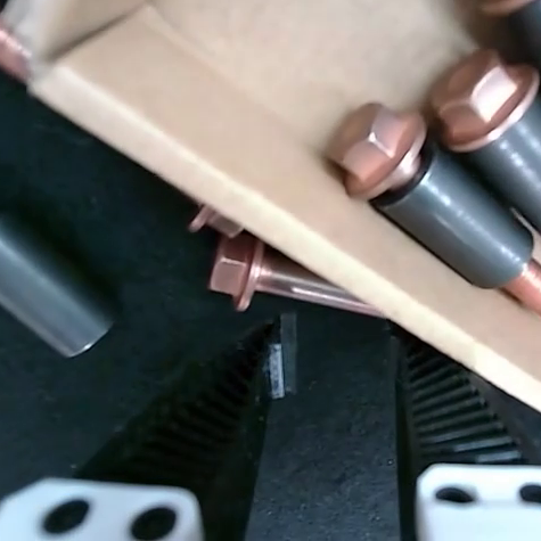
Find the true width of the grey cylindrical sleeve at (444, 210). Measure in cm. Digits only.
1.8
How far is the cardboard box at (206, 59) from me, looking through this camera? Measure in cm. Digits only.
11.0
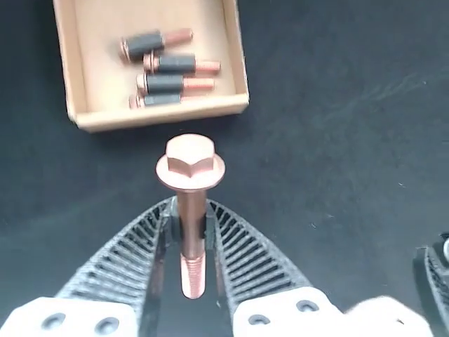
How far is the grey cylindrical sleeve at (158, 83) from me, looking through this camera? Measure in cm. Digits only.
29.3
